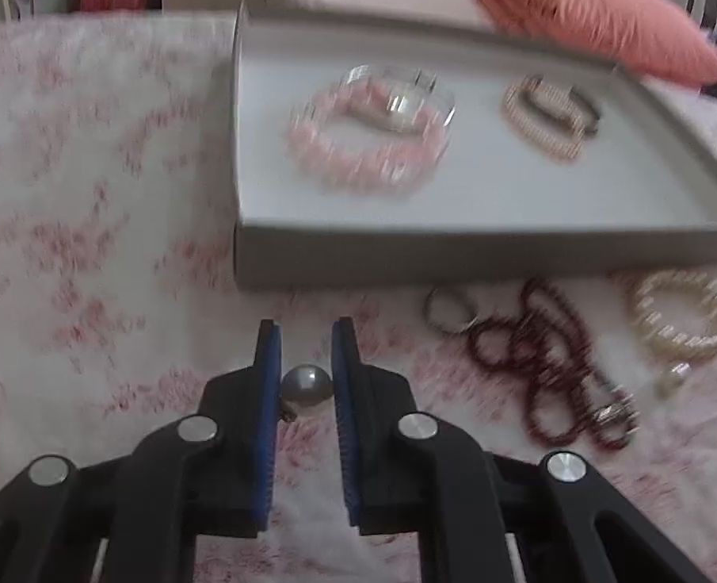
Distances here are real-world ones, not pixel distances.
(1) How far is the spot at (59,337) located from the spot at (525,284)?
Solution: 190 millimetres.
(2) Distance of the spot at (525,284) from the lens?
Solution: 208 millimetres.
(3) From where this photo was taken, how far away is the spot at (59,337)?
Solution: 149 millimetres.
